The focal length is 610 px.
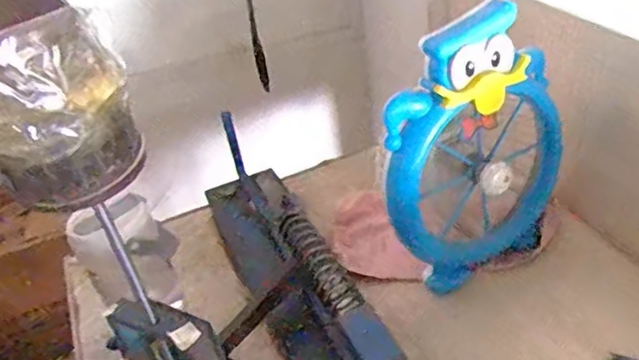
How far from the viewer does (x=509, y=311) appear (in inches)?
27.33

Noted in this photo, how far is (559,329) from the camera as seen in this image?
0.672 metres

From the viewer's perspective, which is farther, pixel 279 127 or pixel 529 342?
pixel 279 127

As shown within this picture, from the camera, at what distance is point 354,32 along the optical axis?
4.455 feet

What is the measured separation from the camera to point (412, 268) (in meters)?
0.768

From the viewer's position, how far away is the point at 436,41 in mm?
586

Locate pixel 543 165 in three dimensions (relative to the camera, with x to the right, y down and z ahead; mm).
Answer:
(271, -17, 706)

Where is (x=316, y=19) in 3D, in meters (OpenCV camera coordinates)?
(-0.003, -0.342, 1.305)

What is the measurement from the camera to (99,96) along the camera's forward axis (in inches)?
10.40

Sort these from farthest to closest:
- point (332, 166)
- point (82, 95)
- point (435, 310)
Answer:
point (332, 166), point (435, 310), point (82, 95)

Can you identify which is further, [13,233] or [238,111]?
[238,111]

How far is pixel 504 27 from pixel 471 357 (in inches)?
13.72

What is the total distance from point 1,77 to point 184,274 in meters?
0.602

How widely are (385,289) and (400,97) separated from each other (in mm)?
251

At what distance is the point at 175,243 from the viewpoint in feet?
2.329

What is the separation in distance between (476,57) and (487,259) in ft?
0.857

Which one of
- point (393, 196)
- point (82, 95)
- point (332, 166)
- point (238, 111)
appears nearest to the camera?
point (82, 95)

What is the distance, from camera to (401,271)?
2.491 ft

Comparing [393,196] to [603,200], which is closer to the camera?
[393,196]

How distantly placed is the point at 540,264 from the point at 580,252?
2.04 inches

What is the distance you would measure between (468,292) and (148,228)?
14.49 inches

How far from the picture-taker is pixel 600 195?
0.718 metres

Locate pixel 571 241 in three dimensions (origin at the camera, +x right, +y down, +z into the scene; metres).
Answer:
(0.315, 0.078, 0.729)
